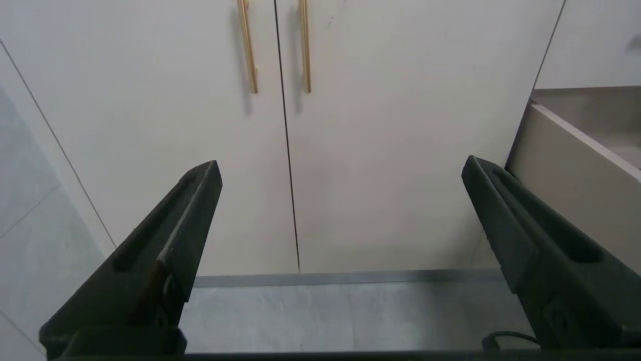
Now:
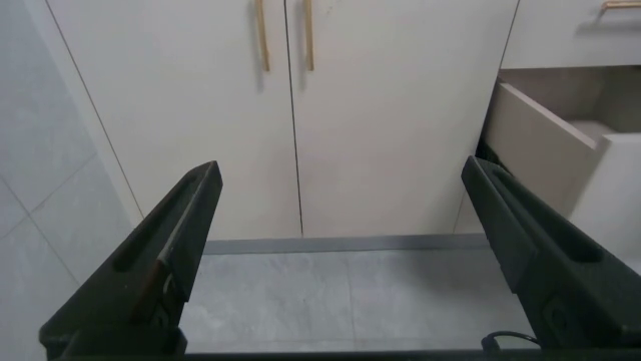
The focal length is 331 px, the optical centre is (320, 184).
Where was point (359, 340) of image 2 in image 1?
out of view
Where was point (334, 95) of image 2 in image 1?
[335, 120]
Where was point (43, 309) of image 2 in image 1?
out of view
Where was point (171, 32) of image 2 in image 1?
[139, 46]
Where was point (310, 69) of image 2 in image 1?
[308, 91]
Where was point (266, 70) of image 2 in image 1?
[255, 92]
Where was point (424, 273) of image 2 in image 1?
[436, 310]
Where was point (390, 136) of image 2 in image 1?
[401, 165]
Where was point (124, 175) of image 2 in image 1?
[94, 208]
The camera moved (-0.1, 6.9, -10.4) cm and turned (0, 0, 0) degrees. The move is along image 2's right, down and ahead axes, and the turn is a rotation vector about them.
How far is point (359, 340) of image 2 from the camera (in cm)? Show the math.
Same point in image 1: out of view, so can't triangulate
Depth by eye ≈ 82.1 cm
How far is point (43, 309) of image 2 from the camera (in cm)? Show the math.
Same point in image 1: out of view, so can't triangulate
Depth by eye ≈ 59.3 cm
